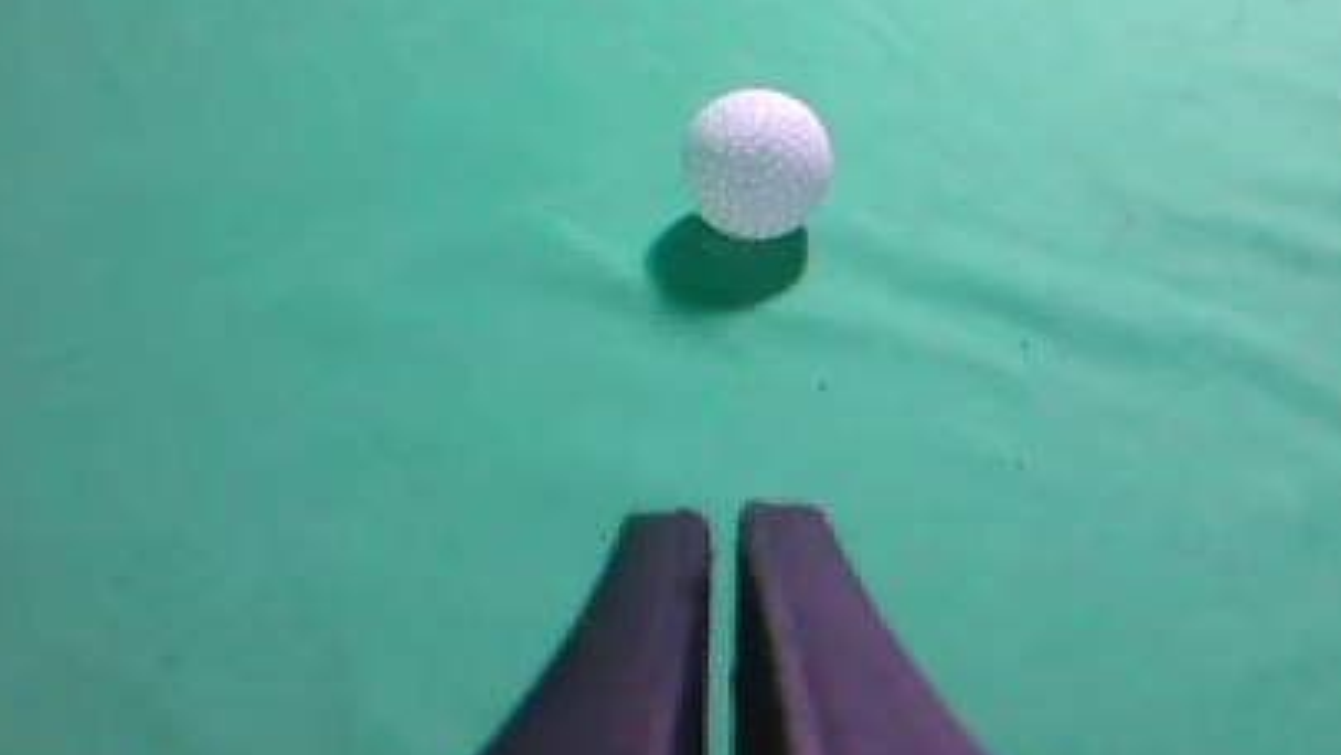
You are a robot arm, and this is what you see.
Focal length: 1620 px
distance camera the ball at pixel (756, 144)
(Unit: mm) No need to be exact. 413 millimeters.
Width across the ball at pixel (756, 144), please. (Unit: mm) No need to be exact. 38 millimeters.
